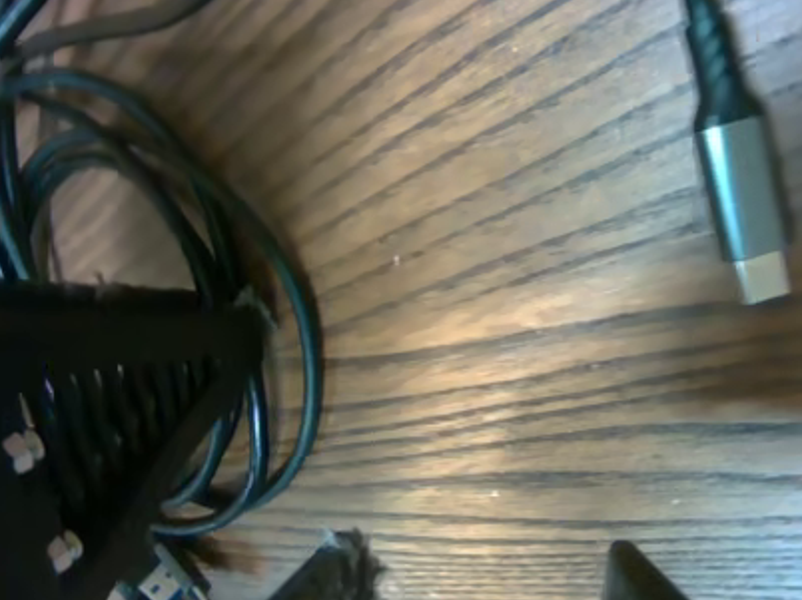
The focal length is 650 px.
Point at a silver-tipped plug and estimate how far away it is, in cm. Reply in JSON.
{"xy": [741, 206], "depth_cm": 10.4}
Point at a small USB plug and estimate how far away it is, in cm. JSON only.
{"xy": [164, 579], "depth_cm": 20.8}
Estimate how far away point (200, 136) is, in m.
0.16
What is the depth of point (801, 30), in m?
0.09
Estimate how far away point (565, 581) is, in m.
0.14
